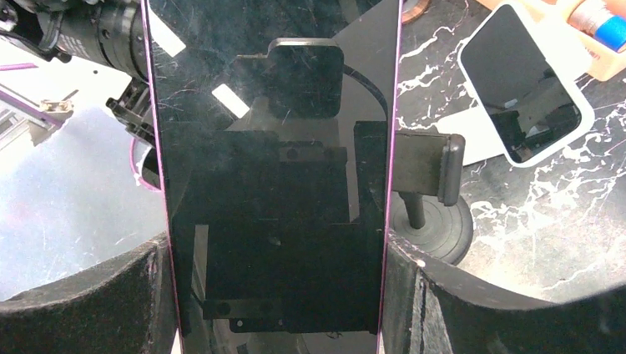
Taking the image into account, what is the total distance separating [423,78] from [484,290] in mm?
443

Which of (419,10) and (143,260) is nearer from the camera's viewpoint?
(143,260)

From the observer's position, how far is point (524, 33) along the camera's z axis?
1.090 ft

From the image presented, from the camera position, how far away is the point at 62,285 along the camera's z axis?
0.080m

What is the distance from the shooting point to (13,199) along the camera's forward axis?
0.654 m

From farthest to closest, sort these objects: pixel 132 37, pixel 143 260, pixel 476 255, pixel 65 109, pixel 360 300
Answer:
pixel 65 109 > pixel 476 255 > pixel 132 37 > pixel 360 300 > pixel 143 260

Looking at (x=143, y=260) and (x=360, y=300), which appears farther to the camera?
(x=360, y=300)

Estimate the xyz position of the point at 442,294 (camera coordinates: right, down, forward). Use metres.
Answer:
(0.027, 0.025, 0.077)

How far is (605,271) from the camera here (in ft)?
1.122

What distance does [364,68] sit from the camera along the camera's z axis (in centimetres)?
10.5

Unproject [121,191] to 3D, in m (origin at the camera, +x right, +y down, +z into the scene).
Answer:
(-0.311, 0.024, 0.573)

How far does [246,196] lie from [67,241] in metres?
0.605

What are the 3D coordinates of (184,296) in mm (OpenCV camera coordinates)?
(-43, 40, 119)

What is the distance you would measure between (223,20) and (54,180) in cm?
70.1

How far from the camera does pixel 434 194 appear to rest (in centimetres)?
20.5

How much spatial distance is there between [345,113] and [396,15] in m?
0.029

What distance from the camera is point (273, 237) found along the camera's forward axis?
116 mm

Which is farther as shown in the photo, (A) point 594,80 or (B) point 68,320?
(A) point 594,80

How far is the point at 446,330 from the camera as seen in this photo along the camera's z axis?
0.073m

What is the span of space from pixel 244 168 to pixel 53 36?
0.708 feet

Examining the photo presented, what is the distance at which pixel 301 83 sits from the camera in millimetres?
105

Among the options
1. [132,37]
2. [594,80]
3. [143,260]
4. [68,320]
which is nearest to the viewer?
[68,320]

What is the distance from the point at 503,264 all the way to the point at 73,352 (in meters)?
0.390
